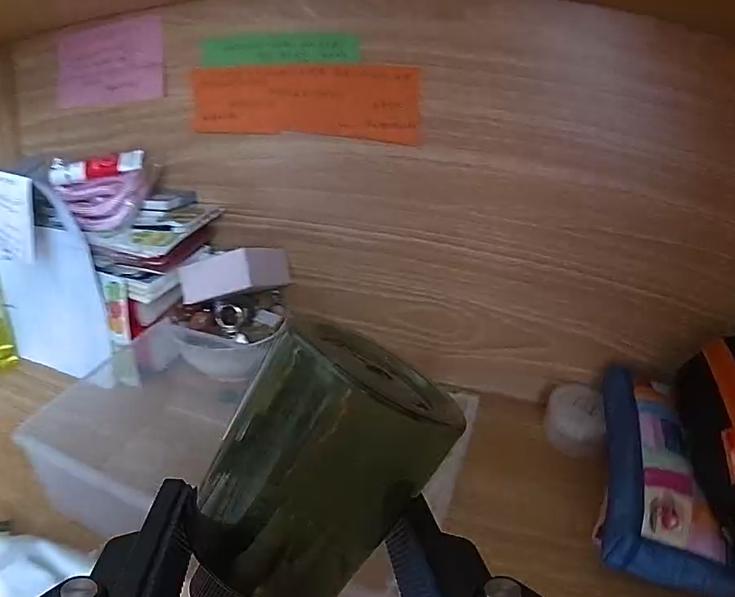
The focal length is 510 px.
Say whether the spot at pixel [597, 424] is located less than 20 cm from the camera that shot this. No
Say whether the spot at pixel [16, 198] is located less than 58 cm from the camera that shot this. Yes
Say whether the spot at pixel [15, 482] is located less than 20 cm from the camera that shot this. No
